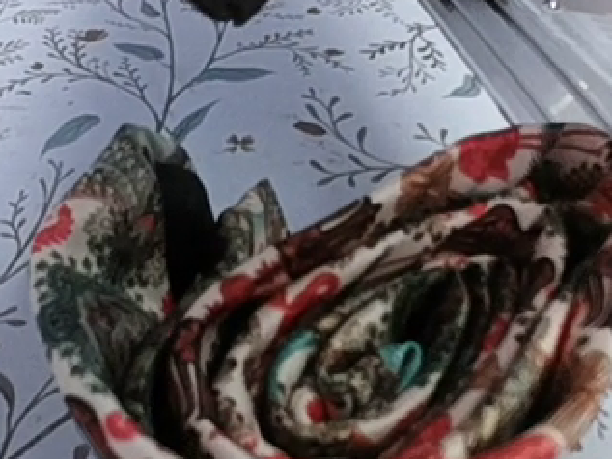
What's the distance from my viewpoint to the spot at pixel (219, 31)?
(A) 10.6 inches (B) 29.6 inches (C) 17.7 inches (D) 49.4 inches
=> (A) 10.6 inches
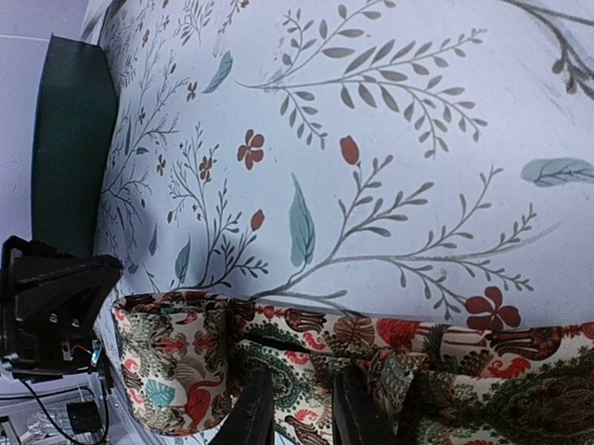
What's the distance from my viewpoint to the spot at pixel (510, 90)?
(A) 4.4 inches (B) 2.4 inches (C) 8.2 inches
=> (B) 2.4 inches
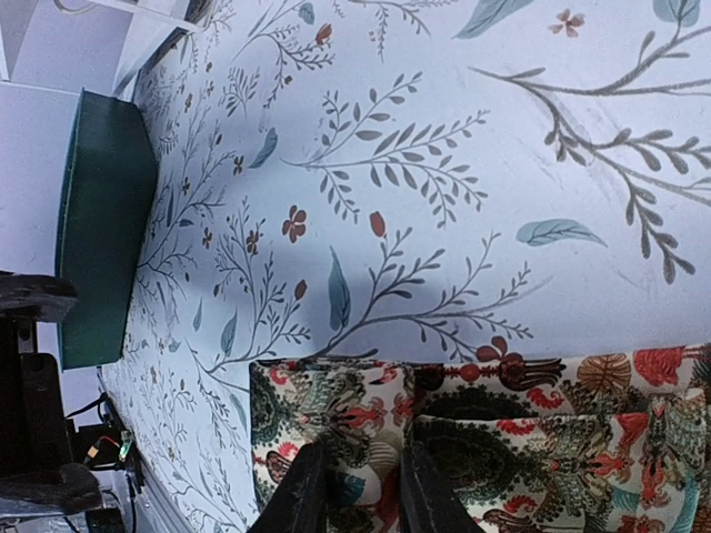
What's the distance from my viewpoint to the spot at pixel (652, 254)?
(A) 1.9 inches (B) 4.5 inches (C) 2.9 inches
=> (C) 2.9 inches
